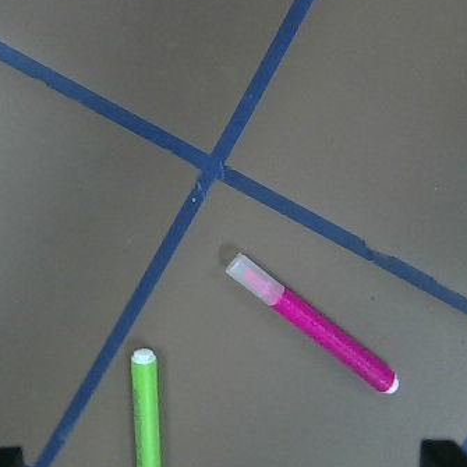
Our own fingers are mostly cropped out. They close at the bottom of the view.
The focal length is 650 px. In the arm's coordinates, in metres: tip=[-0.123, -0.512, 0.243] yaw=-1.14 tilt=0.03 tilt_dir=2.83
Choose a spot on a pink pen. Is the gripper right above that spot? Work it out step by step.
Pink pen: pixel (243, 269)
Going straight down, the gripper lands at: (196, 265)
Gap right in the picture ≈ 0.028 m
Gap up in the picture ≈ -0.002 m
Picture right, in the arm's axes = (cos(yaw), sin(yaw)) = (cos(-1.14), sin(-1.14)) = (0.418, -0.909)
Picture up, in the arm's axes = (-sin(yaw), cos(yaw)) = (0.909, 0.418)
Move = gap right × picture right + gap up × picture up = 0.028 × (0.418, -0.909) + (-0.002) × (0.909, 0.418) = (0.010, -0.026) m
Target = tip + move = (-0.123, -0.512) + (0.010, -0.026) = (-0.113, -0.538) m
Length of the move = √(0.010² + (-0.026)²) = 0.028 m
Lined up (within 0.02 m)? 0.028 ≥ 0.02, so no
